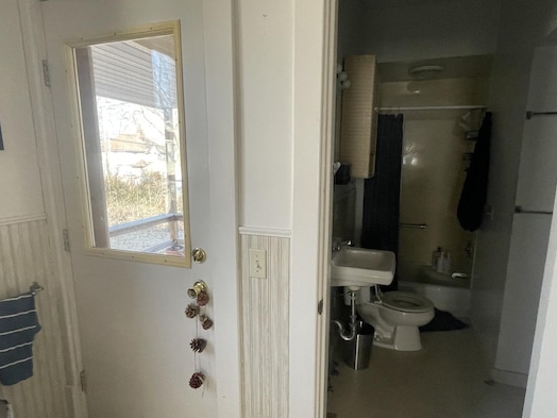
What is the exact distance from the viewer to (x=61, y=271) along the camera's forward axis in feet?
5.14

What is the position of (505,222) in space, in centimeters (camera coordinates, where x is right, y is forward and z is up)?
(150, 208, -9)

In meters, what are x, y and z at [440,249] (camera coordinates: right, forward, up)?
(1.64, 3.20, -0.41)

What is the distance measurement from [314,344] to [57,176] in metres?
1.33

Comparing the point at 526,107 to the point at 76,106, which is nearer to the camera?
the point at 76,106

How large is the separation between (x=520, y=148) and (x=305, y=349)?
70.6 inches

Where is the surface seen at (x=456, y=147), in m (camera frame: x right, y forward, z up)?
(1.70, 3.06, 0.58)

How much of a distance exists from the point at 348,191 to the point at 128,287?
5.17 feet

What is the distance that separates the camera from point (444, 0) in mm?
2616

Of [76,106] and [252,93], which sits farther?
[76,106]

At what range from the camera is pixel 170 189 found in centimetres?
135

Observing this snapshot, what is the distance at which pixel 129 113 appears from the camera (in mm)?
1379

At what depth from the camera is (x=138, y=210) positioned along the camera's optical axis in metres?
1.42

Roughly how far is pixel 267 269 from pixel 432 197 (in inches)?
102

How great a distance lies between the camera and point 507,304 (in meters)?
1.94

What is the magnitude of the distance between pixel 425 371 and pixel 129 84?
7.95 ft

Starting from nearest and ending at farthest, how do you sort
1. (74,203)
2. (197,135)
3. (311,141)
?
1. (311,141)
2. (197,135)
3. (74,203)

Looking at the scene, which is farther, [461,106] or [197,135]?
[461,106]

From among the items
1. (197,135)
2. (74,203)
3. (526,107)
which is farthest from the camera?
(526,107)

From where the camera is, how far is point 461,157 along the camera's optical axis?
10.00 ft

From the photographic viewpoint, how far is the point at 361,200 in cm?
321

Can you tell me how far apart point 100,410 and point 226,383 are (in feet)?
2.81

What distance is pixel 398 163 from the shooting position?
3.17 m
